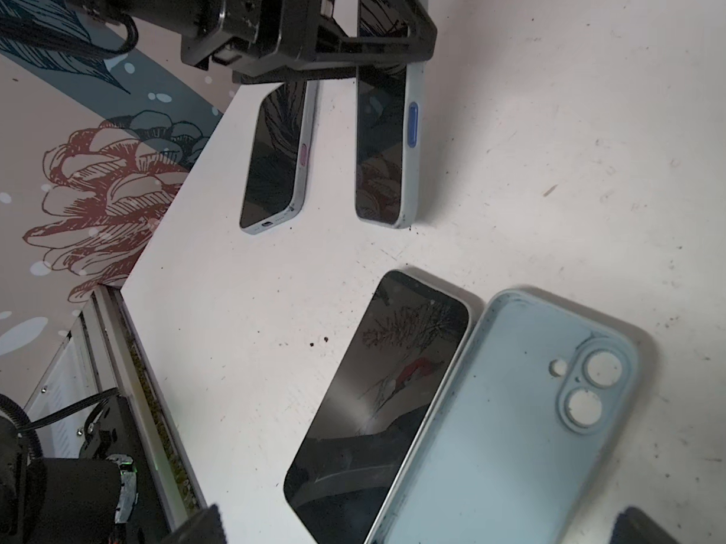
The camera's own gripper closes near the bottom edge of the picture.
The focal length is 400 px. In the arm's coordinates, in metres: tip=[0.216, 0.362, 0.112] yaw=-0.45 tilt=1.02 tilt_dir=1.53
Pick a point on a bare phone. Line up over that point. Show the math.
Bare phone: at (285, 125)
Going straight down, the gripper lands at: (539, 513)
Gap right in the picture ~ -0.188 m
Gap up in the picture ~ 0.298 m
Picture right, in the arm's axes = (cos(yaw), sin(yaw)) = (cos(-0.45), sin(-0.45)) = (0.900, -0.435)
Picture up, in the arm's axes = (-sin(yaw), cos(yaw)) = (0.435, 0.900)
Move = gap right * picture right + gap up * picture up = -0.188 * (0.900, -0.435) + 0.298 * (0.435, 0.900) = (-0.040, 0.350) m
Goal = tip + move = (0.216, 0.362) + (-0.040, 0.350) = (0.176, 0.712) m
Distance to move = sqrt((-0.040)**2 + 0.350**2) = 0.352 m
Lined up to begin with (within 0.02 m)? 0.352 >= 0.02, so no
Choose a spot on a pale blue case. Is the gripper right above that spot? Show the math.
Pale blue case: at (465, 538)
Going straight down, the gripper lands at: (539, 513)
Gap right in the picture ~ -0.036 m
Gap up in the picture ~ -0.010 m
Picture right, in the arm's axes = (cos(yaw), sin(yaw)) = (cos(-0.45), sin(-0.45)) = (0.900, -0.435)
Picture up, in the arm's axes = (-sin(yaw), cos(yaw)) = (0.435, 0.900)
Move = gap right * picture right + gap up * picture up = -0.036 * (0.900, -0.435) + (-0.010) * (0.435, 0.900) = (-0.037, 0.007) m
Goal = tip + move = (0.216, 0.362) + (-0.037, 0.007) = (0.179, 0.369) m
Distance to move = sqrt((-0.037)**2 + 0.007**2) = 0.038 m
Lined up (within 0.02 m)? 0.038 >= 0.02, so no
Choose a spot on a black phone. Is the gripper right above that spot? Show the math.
Black phone: at (403, 349)
Going straight down, the gripper lands at: (539, 513)
Gap right in the picture ~ -0.065 m
Gap up in the picture ~ 0.077 m
Picture right, in the arm's axes = (cos(yaw), sin(yaw)) = (cos(-0.45), sin(-0.45)) = (0.900, -0.435)
Picture up, in the arm's axes = (-sin(yaw), cos(yaw)) = (0.435, 0.900)
Move = gap right * picture right + gap up * picture up = -0.065 * (0.900, -0.435) + 0.077 * (0.435, 0.900) = (-0.025, 0.098) m
Goal = tip + move = (0.216, 0.362) + (-0.025, 0.098) = (0.191, 0.460) m
Distance to move = sqrt((-0.025)**2 + 0.098**2) = 0.101 m
Lined up (within 0.02 m)? 0.101 >= 0.02, so no
